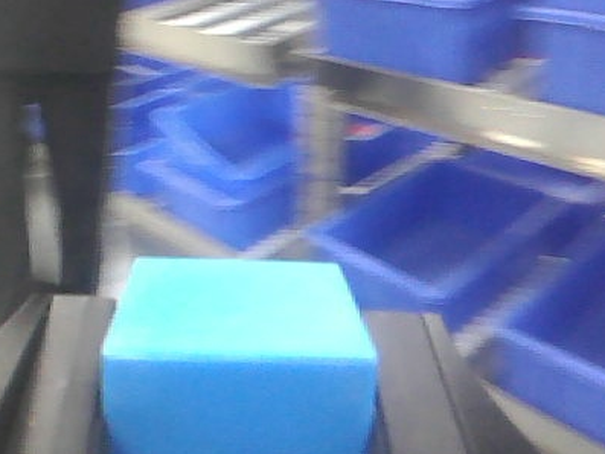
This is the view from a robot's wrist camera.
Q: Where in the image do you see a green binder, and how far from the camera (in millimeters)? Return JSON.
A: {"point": null, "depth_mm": null}
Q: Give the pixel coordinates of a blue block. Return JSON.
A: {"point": [238, 428]}
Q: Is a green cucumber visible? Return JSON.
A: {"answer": false}
